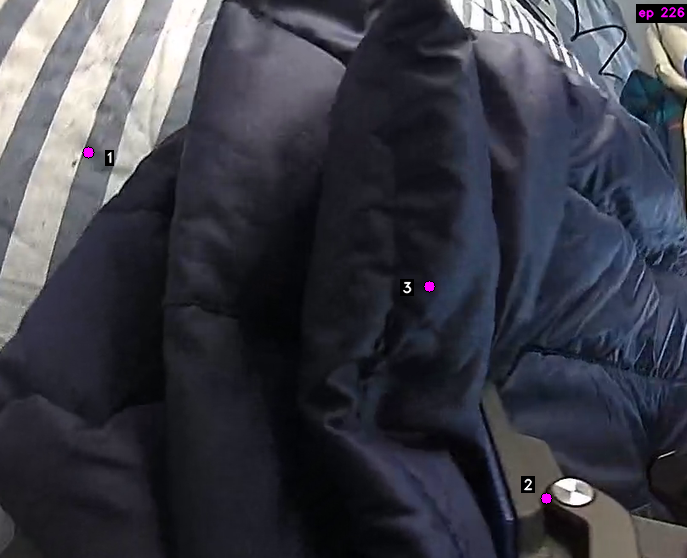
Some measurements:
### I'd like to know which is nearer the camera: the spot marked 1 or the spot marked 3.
spot marked 3

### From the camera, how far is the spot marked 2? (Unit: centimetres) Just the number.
7.2

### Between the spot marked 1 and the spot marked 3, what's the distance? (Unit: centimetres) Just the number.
12.1

